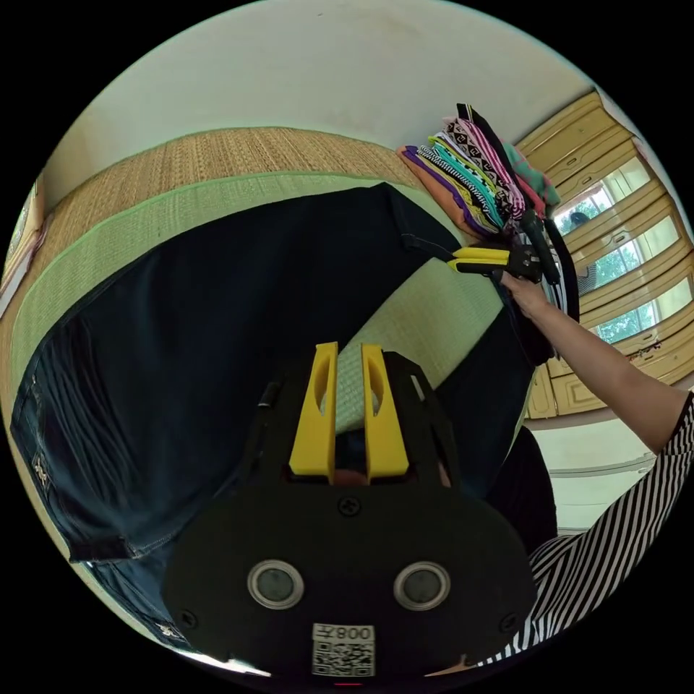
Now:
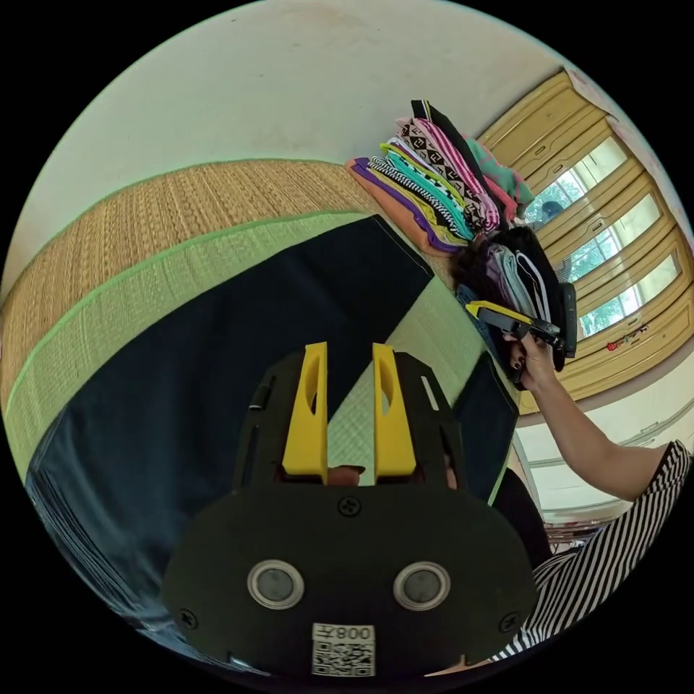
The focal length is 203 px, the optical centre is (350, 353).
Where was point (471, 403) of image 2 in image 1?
[492, 347]
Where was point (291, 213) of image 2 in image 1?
[355, 174]
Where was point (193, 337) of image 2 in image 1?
[288, 224]
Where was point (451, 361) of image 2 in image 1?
[476, 310]
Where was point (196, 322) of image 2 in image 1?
[291, 217]
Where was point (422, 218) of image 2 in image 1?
[460, 199]
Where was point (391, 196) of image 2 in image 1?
[434, 179]
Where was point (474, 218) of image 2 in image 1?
[504, 204]
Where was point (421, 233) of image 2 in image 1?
[458, 210]
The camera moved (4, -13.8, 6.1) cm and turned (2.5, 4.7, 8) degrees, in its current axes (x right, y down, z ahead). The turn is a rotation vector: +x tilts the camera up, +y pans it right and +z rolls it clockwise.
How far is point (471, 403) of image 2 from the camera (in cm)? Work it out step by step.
In image 1: (492, 347)
Lens distortion: too large to triangulate
Depth ≈ 36.3 cm
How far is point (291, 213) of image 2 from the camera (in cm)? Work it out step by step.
In image 1: (355, 174)
Lens distortion: too large to triangulate
Depth ≈ 33.6 cm
